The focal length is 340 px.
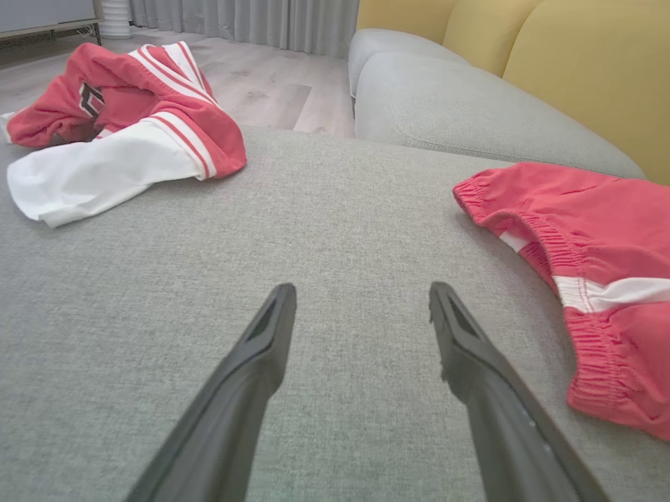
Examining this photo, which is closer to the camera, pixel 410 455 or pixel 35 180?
pixel 410 455

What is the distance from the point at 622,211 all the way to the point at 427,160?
0.202 meters

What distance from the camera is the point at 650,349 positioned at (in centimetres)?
13.5

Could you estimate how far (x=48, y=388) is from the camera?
0.143 m

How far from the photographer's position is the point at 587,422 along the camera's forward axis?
0.149 metres

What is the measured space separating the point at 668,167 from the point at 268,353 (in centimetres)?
90.9

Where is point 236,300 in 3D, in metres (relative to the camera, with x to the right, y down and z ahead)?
(-0.051, 0.027, 0.184)

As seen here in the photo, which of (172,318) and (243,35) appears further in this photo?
(243,35)

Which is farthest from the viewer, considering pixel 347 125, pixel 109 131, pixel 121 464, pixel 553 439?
pixel 347 125

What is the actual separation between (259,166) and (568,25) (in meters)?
1.280

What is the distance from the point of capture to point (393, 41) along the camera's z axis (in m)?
1.739

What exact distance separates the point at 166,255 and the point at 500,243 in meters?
0.224

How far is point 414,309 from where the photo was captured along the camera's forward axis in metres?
0.189

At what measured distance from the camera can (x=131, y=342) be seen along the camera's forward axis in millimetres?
161

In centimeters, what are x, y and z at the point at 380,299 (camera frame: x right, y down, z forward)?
(2.6, 2.8, 19.3)

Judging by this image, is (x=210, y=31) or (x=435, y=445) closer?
(x=435, y=445)

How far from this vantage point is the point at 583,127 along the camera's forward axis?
0.809m

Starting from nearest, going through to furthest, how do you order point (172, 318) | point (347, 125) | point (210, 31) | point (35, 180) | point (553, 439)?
point (553, 439) → point (172, 318) → point (35, 180) → point (347, 125) → point (210, 31)

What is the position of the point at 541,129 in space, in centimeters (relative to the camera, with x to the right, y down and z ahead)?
(42.0, -24.8, 66.5)

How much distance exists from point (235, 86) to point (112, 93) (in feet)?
6.278

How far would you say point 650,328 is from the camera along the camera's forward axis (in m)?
0.136

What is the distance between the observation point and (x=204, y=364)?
0.512 feet

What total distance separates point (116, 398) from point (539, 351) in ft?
0.673
